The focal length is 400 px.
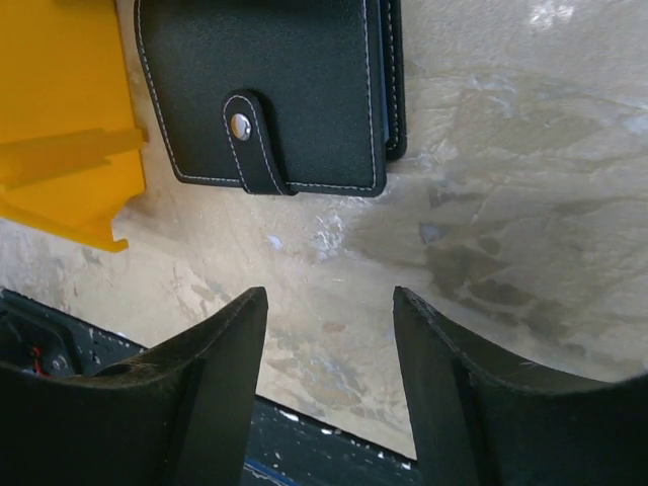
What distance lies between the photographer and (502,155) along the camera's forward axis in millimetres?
125

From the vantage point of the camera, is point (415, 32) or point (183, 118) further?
point (183, 118)

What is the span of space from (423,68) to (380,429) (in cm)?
16.8

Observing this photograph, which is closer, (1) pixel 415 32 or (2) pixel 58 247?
(1) pixel 415 32

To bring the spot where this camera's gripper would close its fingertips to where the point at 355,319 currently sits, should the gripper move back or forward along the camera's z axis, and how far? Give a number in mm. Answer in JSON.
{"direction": "forward", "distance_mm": 33}

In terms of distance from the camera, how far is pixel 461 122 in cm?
12.7

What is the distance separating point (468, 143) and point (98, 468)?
0.409 ft

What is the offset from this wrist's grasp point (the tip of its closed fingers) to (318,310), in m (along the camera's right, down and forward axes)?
(-0.005, 0.012, 0.043)

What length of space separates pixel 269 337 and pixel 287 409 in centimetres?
5.1

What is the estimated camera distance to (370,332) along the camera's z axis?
0.594 ft

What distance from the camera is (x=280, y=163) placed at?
0.490 ft

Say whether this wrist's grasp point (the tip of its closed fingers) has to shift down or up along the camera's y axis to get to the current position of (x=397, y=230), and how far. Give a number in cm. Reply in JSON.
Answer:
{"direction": "up", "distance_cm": 2.5}

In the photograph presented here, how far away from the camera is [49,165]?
0.17m

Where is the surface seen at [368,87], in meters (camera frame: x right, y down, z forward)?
(0.011, -0.050, 0.122)

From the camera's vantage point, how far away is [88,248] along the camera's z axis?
0.948 feet

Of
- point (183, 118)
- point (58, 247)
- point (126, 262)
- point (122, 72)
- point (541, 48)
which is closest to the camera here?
point (541, 48)

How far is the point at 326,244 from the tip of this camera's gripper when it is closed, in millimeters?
32

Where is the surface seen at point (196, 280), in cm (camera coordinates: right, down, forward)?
(-8.0, 1.9, 23.4)

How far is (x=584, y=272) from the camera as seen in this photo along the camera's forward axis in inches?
4.94

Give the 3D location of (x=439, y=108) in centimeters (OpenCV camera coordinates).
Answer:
(3.5, -4.6, 12.9)

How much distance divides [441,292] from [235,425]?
3.57 inches

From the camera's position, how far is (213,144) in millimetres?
162

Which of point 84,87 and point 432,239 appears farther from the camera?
point 84,87

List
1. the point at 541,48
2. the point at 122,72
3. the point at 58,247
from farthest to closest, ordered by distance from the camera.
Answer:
the point at 58,247
the point at 122,72
the point at 541,48

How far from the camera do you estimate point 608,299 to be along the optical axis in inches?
4.92

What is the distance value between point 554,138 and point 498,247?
39 millimetres

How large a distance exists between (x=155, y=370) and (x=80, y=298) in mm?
313
